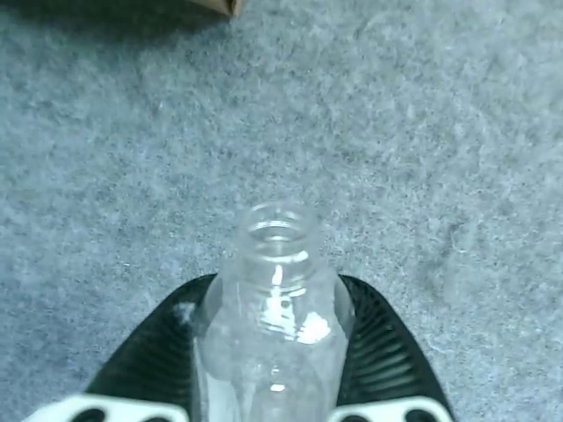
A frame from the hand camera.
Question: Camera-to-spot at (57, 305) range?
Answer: around 18.8 cm

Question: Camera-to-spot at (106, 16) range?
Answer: around 15.5 cm

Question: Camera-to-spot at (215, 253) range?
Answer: around 18.6 cm

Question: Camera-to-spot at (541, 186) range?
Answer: around 18.8 cm

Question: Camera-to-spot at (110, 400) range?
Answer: around 7.4 cm

